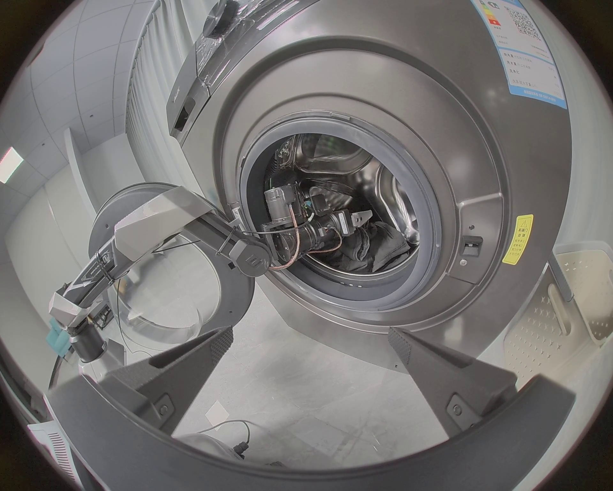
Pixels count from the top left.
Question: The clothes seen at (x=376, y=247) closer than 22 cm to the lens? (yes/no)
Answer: No

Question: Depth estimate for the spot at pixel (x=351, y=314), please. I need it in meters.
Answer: Approximately 0.318 m

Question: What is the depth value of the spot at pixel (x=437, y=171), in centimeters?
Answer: Approximately 11.1 cm

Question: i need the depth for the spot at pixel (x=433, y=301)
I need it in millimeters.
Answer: Approximately 186 mm

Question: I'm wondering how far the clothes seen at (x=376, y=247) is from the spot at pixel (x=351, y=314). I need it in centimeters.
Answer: Approximately 15.6 cm

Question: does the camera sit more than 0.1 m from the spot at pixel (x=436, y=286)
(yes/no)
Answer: Yes

